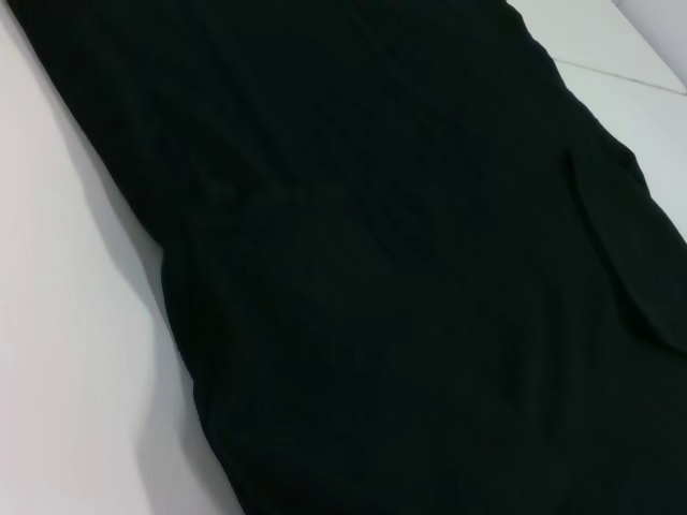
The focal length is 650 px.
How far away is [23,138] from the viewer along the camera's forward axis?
9.66 inches

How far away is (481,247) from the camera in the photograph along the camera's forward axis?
36.4cm

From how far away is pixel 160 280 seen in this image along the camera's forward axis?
0.241 m

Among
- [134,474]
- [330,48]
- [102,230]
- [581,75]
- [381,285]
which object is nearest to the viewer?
[134,474]

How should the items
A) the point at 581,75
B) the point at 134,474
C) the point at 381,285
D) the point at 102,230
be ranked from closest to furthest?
the point at 134,474
the point at 102,230
the point at 381,285
the point at 581,75

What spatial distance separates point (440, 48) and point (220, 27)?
0.206 meters

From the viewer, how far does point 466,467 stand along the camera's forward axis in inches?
10.12

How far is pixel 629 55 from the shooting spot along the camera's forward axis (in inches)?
32.27

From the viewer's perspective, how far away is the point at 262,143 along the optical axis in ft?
1.005

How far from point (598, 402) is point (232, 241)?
8.20 inches

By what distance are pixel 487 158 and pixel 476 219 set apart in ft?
0.235

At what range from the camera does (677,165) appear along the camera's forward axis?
666 millimetres

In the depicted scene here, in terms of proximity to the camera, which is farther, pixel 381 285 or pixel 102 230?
pixel 381 285

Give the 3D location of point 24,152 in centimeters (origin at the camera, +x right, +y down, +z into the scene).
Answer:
(-11.4, -4.0, 24.2)

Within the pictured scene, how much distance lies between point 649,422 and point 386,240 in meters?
0.175

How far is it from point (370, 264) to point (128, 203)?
0.109 meters

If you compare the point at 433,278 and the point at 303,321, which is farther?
the point at 433,278

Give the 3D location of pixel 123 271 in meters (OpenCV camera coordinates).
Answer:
(-0.076, 0.004, 0.234)

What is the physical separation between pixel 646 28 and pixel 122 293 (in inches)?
36.64

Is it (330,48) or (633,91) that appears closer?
(330,48)

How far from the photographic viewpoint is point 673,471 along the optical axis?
33.7 centimetres

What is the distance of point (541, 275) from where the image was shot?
381 millimetres

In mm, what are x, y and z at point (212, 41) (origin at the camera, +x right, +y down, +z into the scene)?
(-63, -112, 336)
